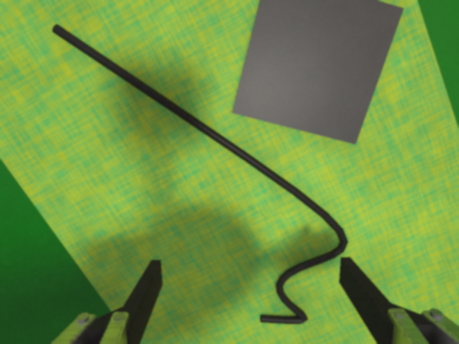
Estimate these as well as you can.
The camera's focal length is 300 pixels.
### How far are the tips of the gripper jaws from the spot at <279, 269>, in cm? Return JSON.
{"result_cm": 8.2}

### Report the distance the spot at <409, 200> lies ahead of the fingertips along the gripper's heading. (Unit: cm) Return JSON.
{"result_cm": 6.7}

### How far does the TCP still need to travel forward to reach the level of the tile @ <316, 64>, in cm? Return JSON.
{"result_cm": 5.8}

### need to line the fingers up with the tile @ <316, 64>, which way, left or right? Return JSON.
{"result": "right"}

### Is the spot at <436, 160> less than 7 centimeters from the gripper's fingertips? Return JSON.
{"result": false}

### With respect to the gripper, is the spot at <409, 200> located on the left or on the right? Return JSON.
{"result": "right"}

